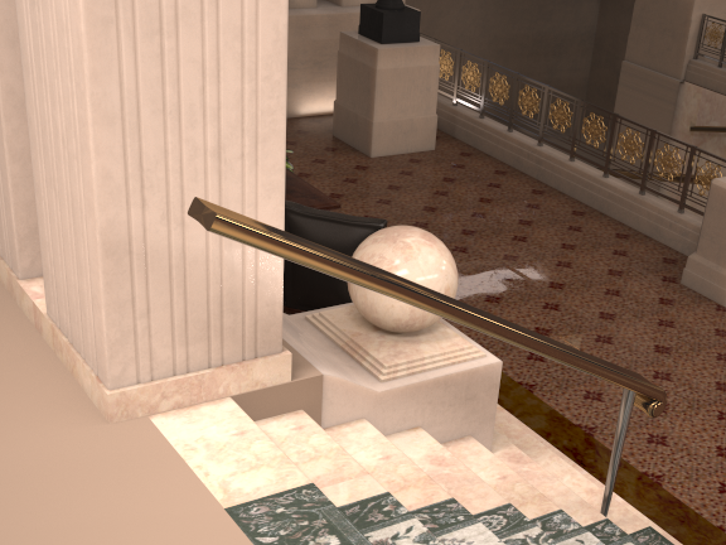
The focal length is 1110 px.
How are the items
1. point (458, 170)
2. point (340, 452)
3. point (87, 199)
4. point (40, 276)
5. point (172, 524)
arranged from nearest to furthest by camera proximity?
point (172, 524) → point (87, 199) → point (340, 452) → point (40, 276) → point (458, 170)

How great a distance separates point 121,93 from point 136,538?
4.62ft

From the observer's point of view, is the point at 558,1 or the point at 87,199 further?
the point at 558,1

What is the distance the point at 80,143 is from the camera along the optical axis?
3798 millimetres

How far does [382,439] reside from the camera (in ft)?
15.0

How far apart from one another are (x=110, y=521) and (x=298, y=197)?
457cm

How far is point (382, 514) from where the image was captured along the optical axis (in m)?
3.88

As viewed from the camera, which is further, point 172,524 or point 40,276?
point 40,276

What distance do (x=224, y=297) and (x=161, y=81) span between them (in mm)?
829

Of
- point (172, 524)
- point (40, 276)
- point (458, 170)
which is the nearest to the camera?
point (172, 524)

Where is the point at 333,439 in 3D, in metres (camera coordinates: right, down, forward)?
(-0.12, 0.65, 4.32)

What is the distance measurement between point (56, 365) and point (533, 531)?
199cm

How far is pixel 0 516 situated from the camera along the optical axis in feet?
11.6

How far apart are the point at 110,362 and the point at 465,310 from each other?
1276 mm

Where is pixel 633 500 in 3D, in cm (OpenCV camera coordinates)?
(137, 115, 547)

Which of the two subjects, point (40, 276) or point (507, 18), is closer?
point (40, 276)

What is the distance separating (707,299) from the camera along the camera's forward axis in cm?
782

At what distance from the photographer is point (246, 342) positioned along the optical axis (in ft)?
14.1

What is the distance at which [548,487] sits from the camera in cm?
501

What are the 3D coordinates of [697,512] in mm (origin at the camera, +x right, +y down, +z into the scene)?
(1682, 1199, 5391)

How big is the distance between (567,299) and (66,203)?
14.4ft

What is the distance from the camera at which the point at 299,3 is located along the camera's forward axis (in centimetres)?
1114

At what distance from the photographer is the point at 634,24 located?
14425 millimetres
